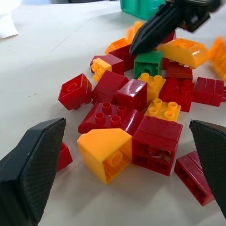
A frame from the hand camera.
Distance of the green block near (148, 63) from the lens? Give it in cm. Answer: 22.7
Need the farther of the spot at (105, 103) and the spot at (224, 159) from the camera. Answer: spot at (105, 103)
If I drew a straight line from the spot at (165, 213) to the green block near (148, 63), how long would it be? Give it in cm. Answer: 16.5
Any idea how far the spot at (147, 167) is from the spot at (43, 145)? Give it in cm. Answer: 9.9
